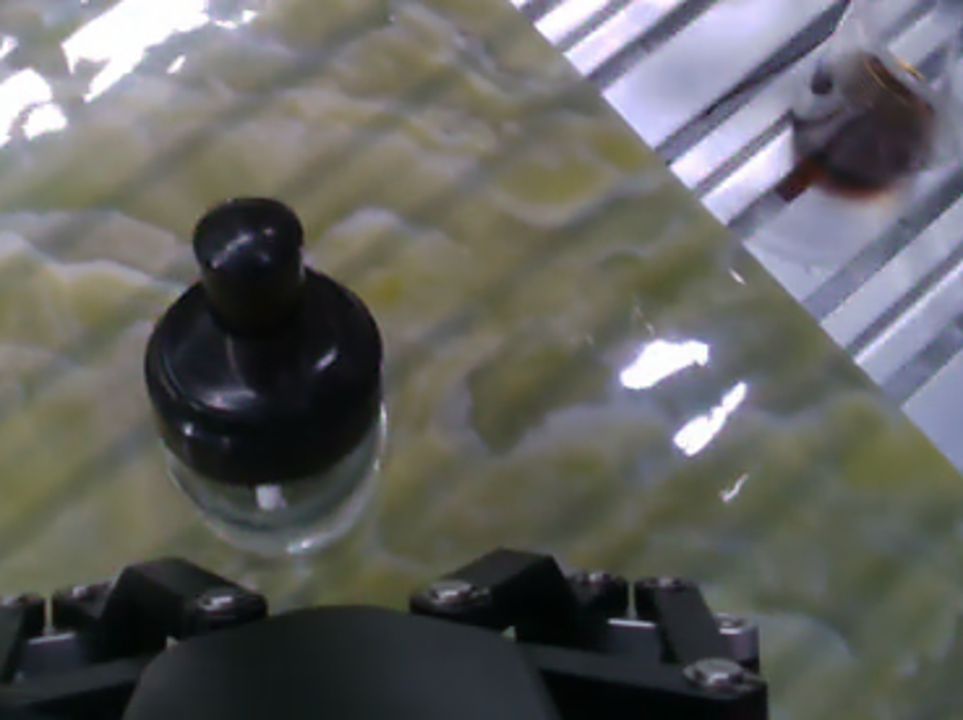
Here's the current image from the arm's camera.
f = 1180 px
Teleop here, how wide is the lid located at x=262, y=358 so I can set the jaws? Tell me briefly.
That'd be about 6 centimetres.

